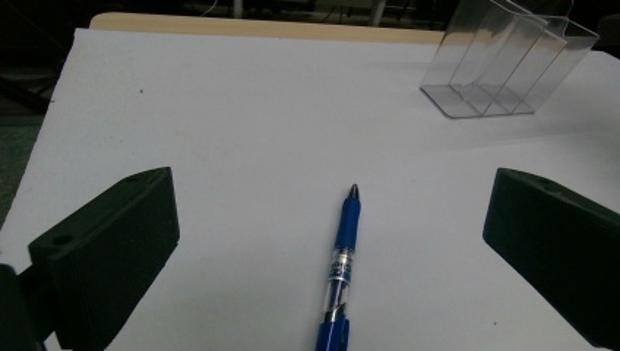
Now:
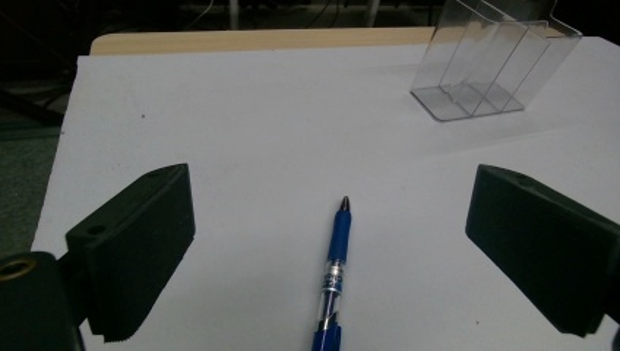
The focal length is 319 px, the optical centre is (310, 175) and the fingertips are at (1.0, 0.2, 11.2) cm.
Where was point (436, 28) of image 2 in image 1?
[446, 32]
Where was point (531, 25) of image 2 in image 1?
[550, 22]
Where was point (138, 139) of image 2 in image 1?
[133, 114]
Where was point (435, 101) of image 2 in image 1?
[445, 99]
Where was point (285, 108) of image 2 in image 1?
[291, 95]
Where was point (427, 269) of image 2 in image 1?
[441, 267]
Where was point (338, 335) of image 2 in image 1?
[346, 330]
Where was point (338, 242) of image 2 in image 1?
[346, 229]
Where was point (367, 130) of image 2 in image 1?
[376, 122]
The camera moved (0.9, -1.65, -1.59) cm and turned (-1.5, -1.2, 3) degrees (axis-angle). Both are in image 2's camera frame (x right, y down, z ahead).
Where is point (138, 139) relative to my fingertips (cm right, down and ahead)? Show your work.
In image 1: (133, 114)
Lens distortion: small
Corrected for the turn = (133, 114) rotated by (1.5, 1.2, -3) degrees = (138, 115)
Disparity in y = 115 − 139 = -24 px
Pixels from centre = 115 − 175 = -60 px
Depth = (focal length × move down − pixels from centre × move ahead) / disparity = (319 × (-1.65) − (-60) × (-1.59)) / (-24) = (-526.35 − 95.4) / (-24) = -621.75 / (-24) = 25.9 cm
Right of the camera ≈ -14.1 cm
Down from the camera ≈ -3.0 cm
From the fingertips = (right, down, depth) − fingertips = (-14.1, -3.0, 25.9) − (1.0, 0.2, 11.2) = (-15.1, -3.2, 14.7) cm
Between the fingers? no
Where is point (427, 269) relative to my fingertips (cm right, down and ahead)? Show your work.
In image 1: (441, 267)
Lens distortion: small
Corrected for the turn = (441, 267) rotated by (1.5, 1.2, -3) degrees = (452, 252)
Disparity in x = 452 − 427 = 25 px
Pixels from centre = 452 − 310 = 142 px
Depth = (focal length × move right − pixels from centre × move ahead) / disparity = (319 × 0.9 − 142 × (-1.59)) / 25 = (287.1 − (-225.78)) / 25 = 512.88 / 25 = 20.5 cm
Right of the camera = (x − centre x) × depth / focal length = (427 − 310) × 20.5 / 319 = 7.5 cm
Down from the camera = (y − centre y) × depth / focal length = (269 − 175) × 20.5 / 319 = 6.0 cm
From the fingertips = (right, down, depth) − fingertips = (7.5, 6.0, 20.5) − (1.0, 0.2, 11.2) = (6.5, 5.8, 9.3) cm
Between the fingers? no
